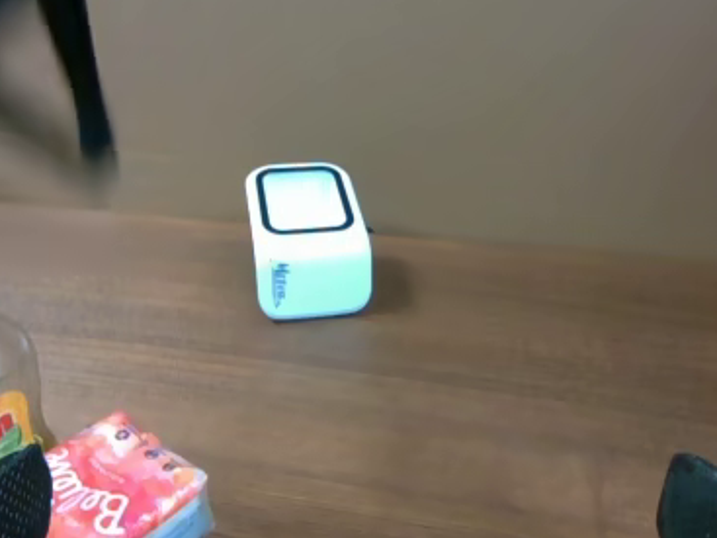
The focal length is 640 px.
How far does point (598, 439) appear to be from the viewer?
37.6 centimetres

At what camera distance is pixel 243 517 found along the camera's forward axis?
12.69 inches

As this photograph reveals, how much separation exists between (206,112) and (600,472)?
46.9 centimetres

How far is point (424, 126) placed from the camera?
58.3 centimetres

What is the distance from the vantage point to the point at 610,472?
1.156 ft

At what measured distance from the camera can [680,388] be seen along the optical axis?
422mm

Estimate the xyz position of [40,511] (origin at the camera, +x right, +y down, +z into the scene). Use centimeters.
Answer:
(-4.7, 3.5, 9.3)

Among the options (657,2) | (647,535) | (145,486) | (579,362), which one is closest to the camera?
(145,486)

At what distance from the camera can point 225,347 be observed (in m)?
0.46

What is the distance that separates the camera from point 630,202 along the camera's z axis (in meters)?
0.58

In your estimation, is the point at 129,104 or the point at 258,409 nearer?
the point at 258,409

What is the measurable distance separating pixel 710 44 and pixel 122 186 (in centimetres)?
57.0

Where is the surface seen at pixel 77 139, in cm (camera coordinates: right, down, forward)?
(-10.3, -4.8, 23.0)

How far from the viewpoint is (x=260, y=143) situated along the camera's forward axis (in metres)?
0.62

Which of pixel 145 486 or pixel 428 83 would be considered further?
pixel 428 83

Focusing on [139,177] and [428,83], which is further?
[139,177]

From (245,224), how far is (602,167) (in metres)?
0.35

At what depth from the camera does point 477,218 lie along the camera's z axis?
2.018 feet

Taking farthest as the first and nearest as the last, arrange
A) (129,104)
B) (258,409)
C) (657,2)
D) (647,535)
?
1. (129,104)
2. (657,2)
3. (258,409)
4. (647,535)

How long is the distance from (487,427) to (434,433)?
0.03m

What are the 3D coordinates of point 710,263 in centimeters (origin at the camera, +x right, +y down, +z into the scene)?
(32.6, -0.6, 58.5)

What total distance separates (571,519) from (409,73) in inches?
15.36

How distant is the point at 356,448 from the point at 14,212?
509 mm
